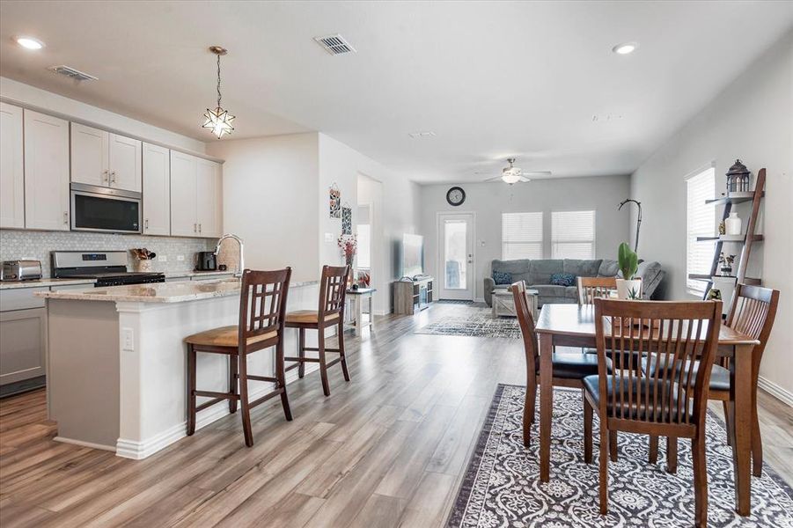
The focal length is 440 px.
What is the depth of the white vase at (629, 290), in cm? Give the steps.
Opposite edges: (616, 289), (641, 289)
Real size ~ 15.6 cm
Apparent size = 641 - 616 = 25 px
Distance = focal length * real size / apparent size = 440 * 15.6 / 25 = 274.6 cm
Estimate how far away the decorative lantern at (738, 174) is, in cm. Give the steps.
Opposite edges: (738, 159), (738, 193)
Real size ~ 29.8 cm
Apparent size = 193 - 159 = 34 px
Distance = focal length * real size / apparent size = 440 * 29.8 / 34 = 385.6 cm
